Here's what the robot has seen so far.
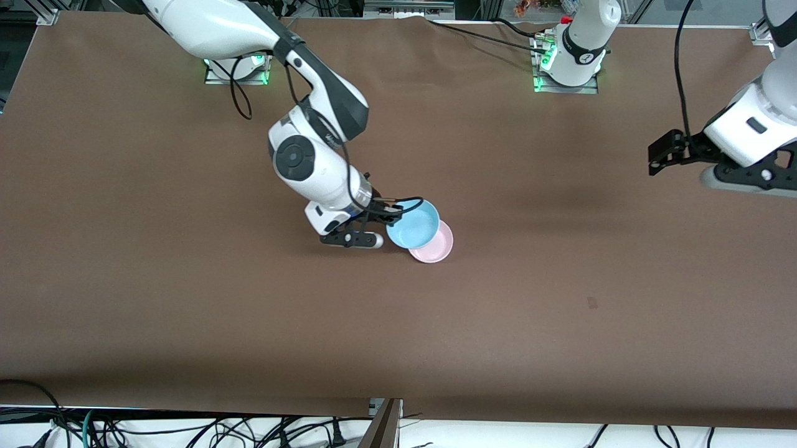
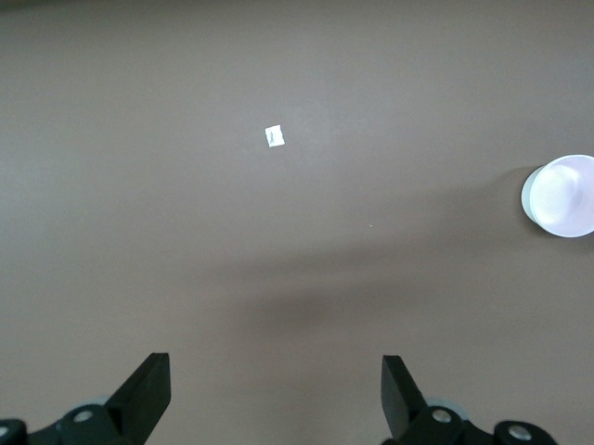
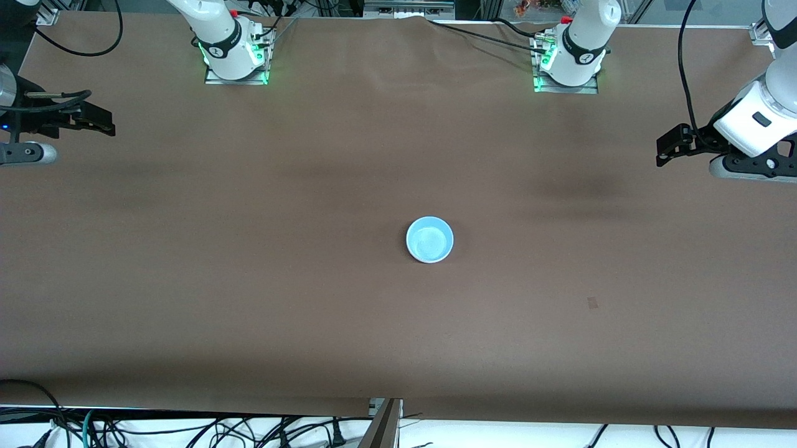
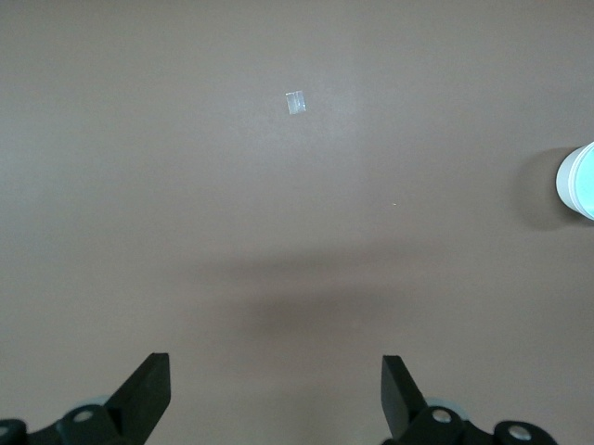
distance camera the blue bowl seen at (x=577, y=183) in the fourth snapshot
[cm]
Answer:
47.9 cm.
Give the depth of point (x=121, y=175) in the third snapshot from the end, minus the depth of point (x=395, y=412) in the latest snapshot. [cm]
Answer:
45.4 cm.
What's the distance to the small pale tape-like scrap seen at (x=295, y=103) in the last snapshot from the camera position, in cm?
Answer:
52.0 cm.
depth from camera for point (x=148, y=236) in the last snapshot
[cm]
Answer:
55.6 cm.
